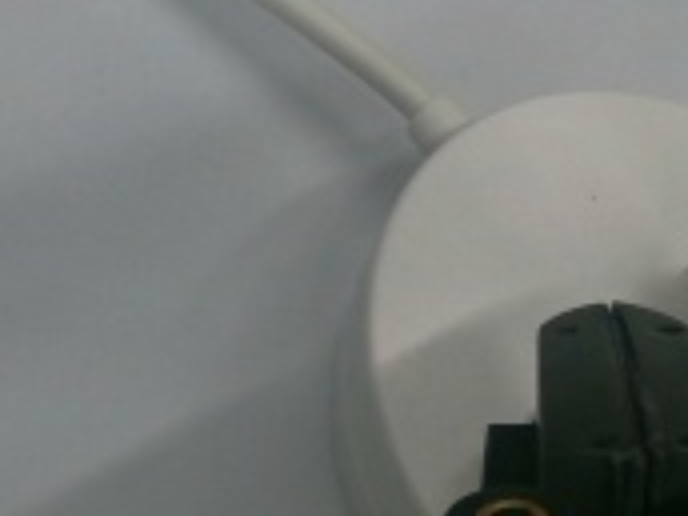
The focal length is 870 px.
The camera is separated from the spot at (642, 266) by 12.8 centimeters.
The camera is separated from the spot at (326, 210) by 15.9 centimeters.
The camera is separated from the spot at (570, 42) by 19.4 centimeters.
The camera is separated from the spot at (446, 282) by 12.2 centimeters.
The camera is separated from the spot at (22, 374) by 13.6 centimeters.
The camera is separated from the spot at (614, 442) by 7.3 centimeters.
